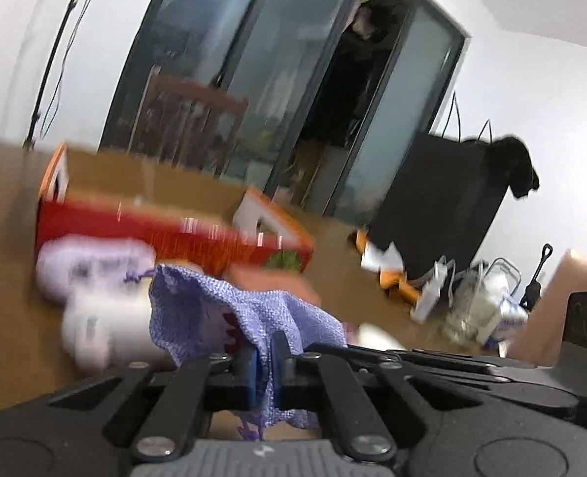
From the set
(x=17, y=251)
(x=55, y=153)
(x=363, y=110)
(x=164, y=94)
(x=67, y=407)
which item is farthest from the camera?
(x=363, y=110)

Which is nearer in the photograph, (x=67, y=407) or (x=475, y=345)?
(x=67, y=407)

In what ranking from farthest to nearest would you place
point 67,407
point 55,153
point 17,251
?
point 55,153 > point 17,251 > point 67,407

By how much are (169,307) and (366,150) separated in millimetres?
2715

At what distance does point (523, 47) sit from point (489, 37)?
335 mm

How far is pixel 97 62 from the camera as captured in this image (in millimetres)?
1537

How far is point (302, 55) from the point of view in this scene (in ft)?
7.141

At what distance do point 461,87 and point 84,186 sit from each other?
10.143 ft

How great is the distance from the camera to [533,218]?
7.570 feet

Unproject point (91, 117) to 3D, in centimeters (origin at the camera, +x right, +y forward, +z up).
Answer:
(-104.4, 165.3, 64.8)

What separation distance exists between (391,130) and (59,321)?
109.43 inches

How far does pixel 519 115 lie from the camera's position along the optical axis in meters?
2.443

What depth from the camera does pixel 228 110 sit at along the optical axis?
51.68 inches

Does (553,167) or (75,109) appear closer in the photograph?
(75,109)

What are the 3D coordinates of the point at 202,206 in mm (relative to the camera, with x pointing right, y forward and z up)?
(-150, 599, 53)

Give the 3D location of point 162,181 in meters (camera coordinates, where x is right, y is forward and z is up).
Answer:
(-0.204, 0.550, 0.091)

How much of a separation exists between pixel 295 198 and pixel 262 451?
9.472ft

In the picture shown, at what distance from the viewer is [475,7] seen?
7.857 feet

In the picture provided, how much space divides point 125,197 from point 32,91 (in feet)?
5.082

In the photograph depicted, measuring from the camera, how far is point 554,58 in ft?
7.143

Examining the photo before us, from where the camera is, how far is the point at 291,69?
2194 mm

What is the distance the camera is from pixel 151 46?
1746 millimetres

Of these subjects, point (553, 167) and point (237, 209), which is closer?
point (237, 209)
